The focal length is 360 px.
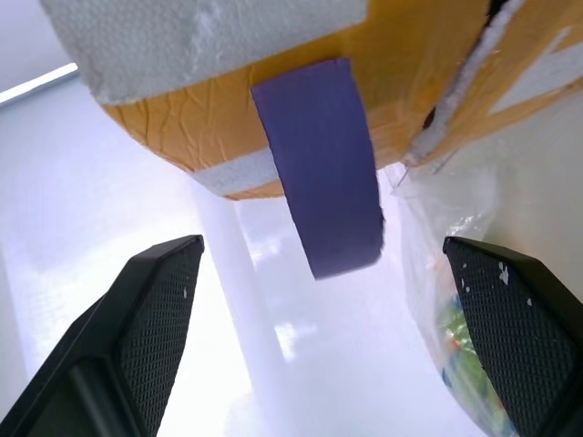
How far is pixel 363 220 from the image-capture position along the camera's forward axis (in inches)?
3.06

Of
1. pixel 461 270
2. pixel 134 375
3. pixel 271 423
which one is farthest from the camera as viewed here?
pixel 271 423

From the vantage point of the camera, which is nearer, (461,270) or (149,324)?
(149,324)

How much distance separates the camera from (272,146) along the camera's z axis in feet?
0.227

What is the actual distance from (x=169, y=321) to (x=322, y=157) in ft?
0.160

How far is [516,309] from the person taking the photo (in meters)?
0.074

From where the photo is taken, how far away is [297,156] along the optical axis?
7.0 cm

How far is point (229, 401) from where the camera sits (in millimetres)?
527

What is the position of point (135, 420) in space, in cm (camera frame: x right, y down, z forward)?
(-2.8, 3.6, 6.4)

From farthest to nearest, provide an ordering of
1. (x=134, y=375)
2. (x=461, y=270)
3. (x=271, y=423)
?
1. (x=271, y=423)
2. (x=461, y=270)
3. (x=134, y=375)

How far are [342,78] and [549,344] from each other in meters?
0.062

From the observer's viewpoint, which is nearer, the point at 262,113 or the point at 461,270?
the point at 262,113

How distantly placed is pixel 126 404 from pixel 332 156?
58 millimetres

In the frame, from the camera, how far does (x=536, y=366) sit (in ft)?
0.222

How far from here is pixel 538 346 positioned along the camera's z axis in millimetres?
68

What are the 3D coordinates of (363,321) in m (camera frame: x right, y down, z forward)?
(0.102, 0.144, 0.506)

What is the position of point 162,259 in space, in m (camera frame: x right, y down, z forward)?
(-0.028, 0.009, 0.079)

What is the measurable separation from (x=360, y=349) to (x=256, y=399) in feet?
0.558

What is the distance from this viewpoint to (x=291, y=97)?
0.066m

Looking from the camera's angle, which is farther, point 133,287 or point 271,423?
point 271,423

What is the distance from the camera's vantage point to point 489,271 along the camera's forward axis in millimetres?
85

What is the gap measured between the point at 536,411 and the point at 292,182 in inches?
2.57

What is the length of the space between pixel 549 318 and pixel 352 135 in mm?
50
